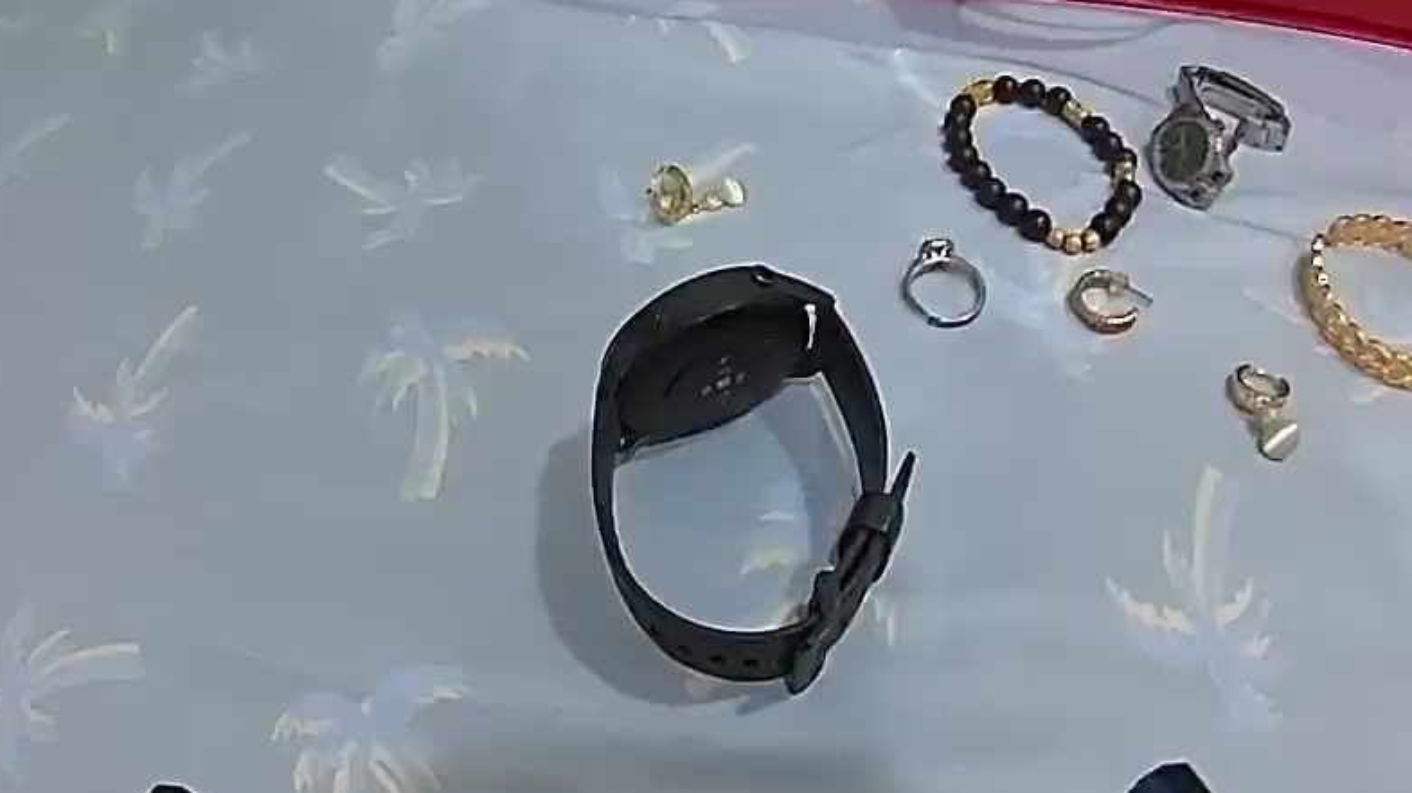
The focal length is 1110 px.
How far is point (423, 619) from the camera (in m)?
0.226
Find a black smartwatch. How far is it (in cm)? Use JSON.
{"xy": [729, 337], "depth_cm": 22.1}
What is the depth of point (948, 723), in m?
0.201
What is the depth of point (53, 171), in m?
0.345
